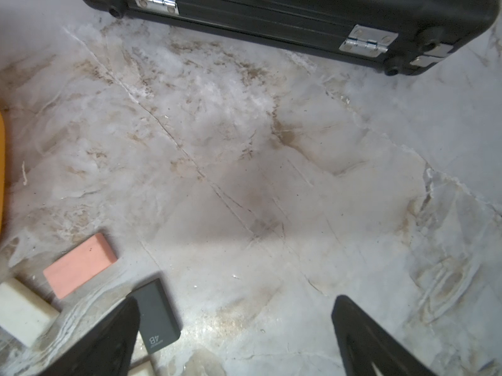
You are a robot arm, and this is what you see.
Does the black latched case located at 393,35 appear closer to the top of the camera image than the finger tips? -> Yes
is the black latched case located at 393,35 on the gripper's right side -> Yes
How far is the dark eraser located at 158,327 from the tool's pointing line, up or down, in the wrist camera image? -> 7.0cm down
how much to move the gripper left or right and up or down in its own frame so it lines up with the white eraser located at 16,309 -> 16.0cm left; 5.4cm down
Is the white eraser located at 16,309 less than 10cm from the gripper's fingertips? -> No
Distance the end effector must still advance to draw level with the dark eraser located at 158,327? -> 3.5cm
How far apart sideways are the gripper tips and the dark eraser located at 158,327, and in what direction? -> 5.9cm left
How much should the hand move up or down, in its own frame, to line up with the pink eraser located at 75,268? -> 3.4cm down
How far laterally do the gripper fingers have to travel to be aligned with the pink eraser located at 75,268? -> 12.2cm left
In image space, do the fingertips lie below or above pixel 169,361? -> Above
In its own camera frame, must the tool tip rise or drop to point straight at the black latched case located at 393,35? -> Up
